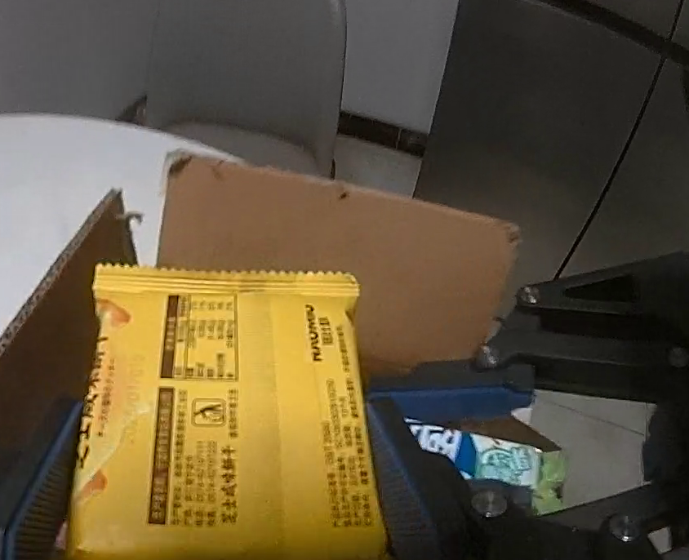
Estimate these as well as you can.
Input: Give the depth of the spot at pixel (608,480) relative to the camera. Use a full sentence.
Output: The depth of the spot at pixel (608,480) is 1.109 metres.
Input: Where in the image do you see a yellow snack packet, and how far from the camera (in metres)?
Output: (227,425), 0.106 metres
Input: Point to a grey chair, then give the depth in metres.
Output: (251,50), 0.908 metres
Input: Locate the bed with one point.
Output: I'd need a view that shows the bed, and this one doesn't.
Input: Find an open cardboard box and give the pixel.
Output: (333,246)
